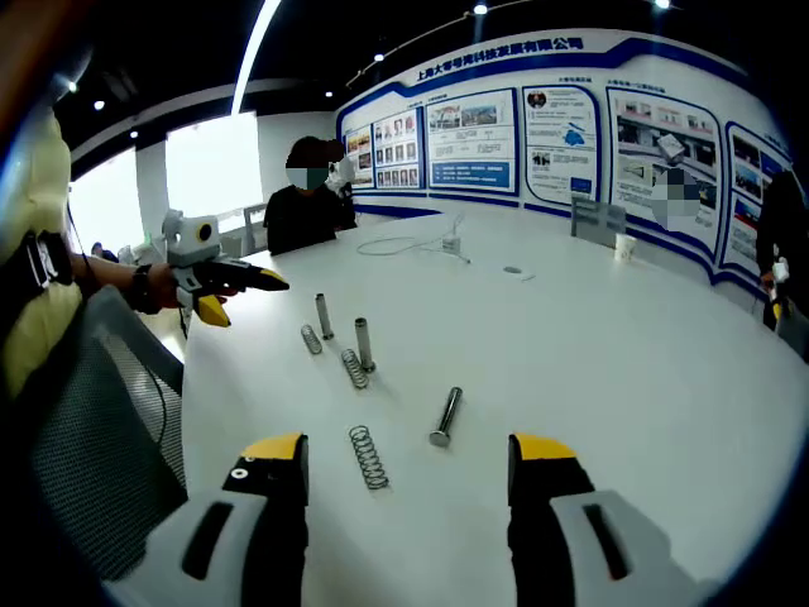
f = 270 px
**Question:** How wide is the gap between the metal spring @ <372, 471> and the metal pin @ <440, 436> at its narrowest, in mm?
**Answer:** 40 millimeters

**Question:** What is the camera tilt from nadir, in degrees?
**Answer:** 63 degrees

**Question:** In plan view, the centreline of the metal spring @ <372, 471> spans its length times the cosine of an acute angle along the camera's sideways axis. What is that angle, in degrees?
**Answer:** 69 degrees

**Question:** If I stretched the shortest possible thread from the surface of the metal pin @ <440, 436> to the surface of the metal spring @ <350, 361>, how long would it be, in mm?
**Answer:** 81 millimeters

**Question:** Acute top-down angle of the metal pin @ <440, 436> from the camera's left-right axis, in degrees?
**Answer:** 63 degrees

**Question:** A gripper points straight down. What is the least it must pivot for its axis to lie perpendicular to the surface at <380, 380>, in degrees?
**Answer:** 0 degrees

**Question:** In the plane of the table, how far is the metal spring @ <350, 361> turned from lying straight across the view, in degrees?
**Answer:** 62 degrees

